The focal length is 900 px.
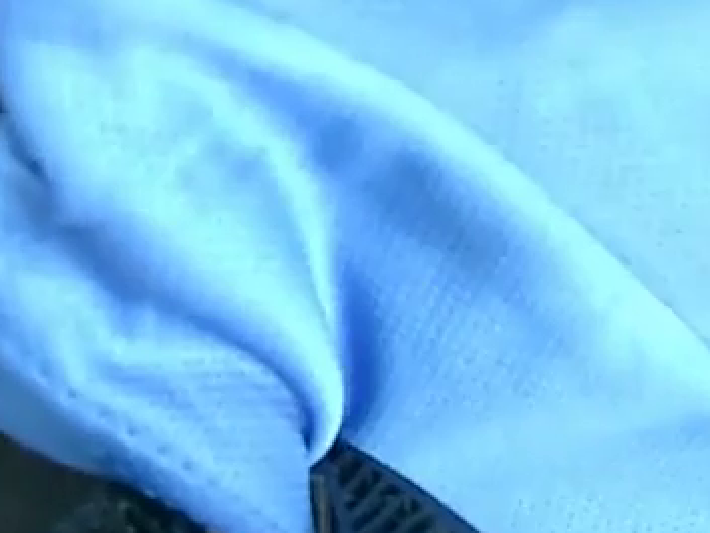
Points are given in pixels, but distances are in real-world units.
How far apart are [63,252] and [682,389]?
7.7 centimetres

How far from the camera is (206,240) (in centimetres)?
9.9

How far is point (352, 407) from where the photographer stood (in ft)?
0.372

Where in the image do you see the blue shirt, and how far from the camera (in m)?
[529,125], 0.104 m

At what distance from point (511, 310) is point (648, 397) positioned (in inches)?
0.89

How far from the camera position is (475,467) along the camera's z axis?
4.62 inches

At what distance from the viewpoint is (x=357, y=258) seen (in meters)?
0.107

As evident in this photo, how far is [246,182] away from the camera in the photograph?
100mm

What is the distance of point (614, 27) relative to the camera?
10.2 centimetres

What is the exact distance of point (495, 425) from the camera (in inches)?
4.55

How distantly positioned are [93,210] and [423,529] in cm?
5.0

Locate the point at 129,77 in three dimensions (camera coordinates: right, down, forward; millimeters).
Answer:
(-23, -19, 94)

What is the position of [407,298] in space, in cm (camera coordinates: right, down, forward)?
(0.6, 0.4, 10.8)

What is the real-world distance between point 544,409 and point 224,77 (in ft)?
0.187

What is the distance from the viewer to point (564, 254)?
10.7 cm
